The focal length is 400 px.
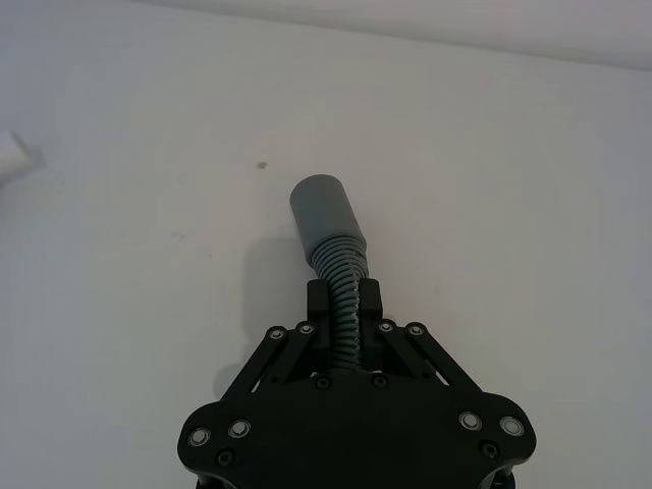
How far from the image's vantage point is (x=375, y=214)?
19.8cm

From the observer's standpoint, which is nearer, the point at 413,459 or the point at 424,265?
the point at 413,459

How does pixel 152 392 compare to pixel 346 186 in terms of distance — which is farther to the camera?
pixel 346 186

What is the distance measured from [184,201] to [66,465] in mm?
121

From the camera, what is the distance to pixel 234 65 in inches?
10.56

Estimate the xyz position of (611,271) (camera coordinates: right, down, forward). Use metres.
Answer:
(0.129, 0.012, 0.180)

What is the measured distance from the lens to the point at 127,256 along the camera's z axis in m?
0.188

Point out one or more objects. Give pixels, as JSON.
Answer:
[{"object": "socket cuff", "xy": [324, 213]}]

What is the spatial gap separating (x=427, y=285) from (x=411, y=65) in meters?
0.168

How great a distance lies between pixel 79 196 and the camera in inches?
8.18

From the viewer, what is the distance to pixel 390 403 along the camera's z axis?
0.110 meters

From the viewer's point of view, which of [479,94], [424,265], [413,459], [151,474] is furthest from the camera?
[479,94]

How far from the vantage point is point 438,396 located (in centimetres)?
11.2

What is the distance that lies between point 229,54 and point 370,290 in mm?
207

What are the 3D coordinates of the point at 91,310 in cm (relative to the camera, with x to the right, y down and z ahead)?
(-10.3, 2.9, 17.4)

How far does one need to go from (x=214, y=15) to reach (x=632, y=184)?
308 mm

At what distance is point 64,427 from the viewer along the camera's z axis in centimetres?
14.9

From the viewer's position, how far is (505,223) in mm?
194
